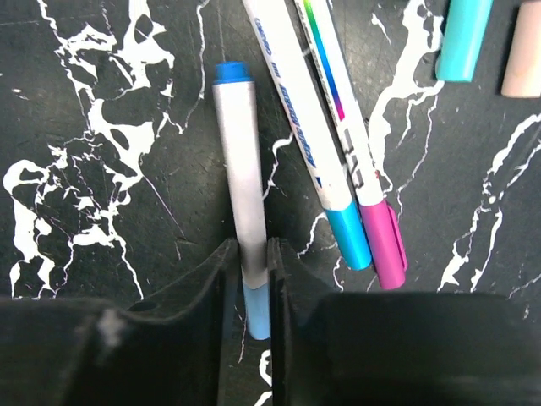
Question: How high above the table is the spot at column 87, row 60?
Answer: Roughly 0.0 inches

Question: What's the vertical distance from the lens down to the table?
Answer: Roughly 5.3 inches

